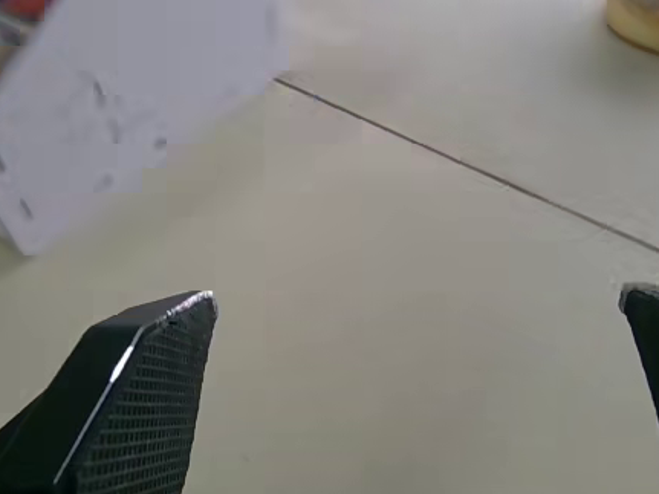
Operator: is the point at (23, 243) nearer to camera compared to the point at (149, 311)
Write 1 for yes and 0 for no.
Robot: 0
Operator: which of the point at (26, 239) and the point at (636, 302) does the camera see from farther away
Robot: the point at (26, 239)
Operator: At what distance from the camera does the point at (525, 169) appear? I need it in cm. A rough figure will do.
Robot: 32 cm
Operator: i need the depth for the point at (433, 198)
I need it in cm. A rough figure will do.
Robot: 31 cm
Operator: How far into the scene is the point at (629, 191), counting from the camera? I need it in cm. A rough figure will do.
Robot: 31 cm
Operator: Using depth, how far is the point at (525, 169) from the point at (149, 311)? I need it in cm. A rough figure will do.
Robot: 28 cm
